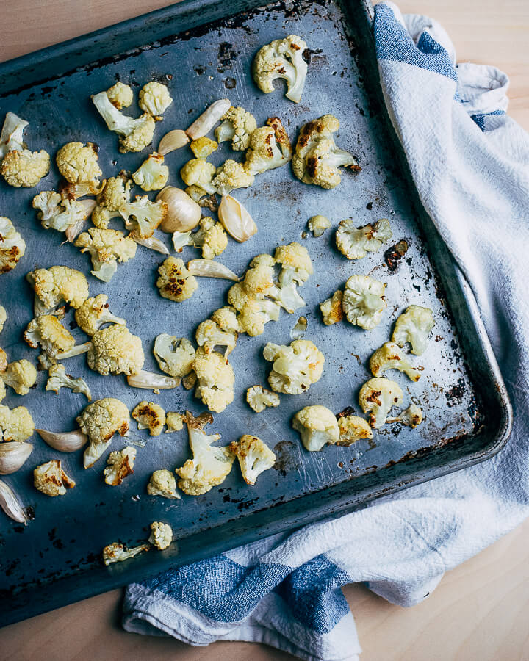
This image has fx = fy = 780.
The roasted cauliflower floret @ column 203, row 460 width?
=> 3.6 cm
The unpeeled garlic clove @ column 211, row 269 width?
=> 1.2 cm
The small cauliflower crumb @ column 175, row 280 width?
=> 2.2 cm
The browned cauliflower floret @ column 102, row 426 width?
=> 3.2 cm
How long is it, the browned cauliflower floret @ column 102, row 426?
=> 4.7 cm
So how long's the unpeeled garlic clove @ column 211, row 269?
=> 3.5 cm
